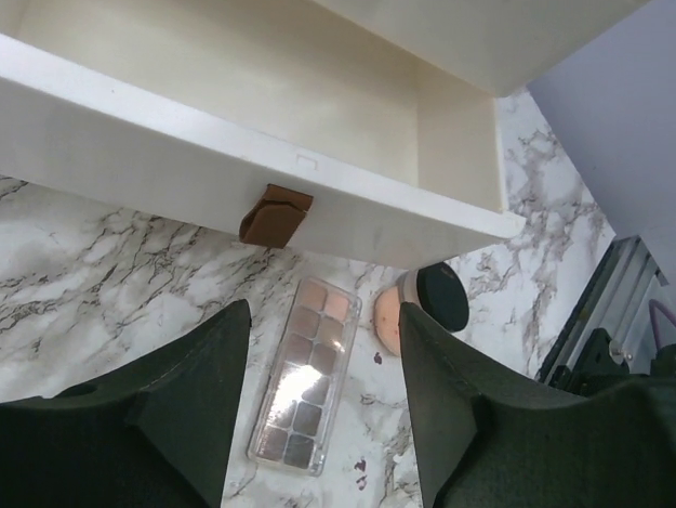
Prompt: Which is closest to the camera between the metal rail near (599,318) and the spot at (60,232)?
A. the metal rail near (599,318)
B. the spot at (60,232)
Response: B

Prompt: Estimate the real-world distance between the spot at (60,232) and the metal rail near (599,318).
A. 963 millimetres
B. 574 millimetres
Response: B

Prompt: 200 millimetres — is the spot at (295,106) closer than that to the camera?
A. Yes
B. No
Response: B

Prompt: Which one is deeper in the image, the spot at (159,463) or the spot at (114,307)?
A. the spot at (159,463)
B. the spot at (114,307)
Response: B

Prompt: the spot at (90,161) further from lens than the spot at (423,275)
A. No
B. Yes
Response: A

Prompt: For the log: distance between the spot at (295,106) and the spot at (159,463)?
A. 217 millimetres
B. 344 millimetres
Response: A

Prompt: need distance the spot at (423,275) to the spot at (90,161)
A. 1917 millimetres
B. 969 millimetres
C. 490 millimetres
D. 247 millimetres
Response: D

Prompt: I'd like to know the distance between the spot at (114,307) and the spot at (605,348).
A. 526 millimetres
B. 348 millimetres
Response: A

